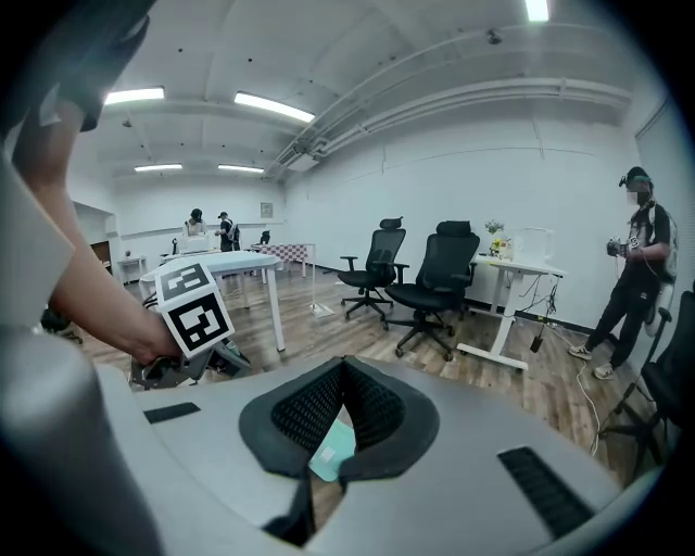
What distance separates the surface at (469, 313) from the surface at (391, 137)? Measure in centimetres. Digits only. 308.1
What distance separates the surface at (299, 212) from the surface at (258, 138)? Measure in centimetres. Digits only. 235.4
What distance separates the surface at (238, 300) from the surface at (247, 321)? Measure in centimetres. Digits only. 77.3
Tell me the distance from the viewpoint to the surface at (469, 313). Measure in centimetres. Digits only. 172.1
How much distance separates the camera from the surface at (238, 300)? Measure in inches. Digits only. 85.8
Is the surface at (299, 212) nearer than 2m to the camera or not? no
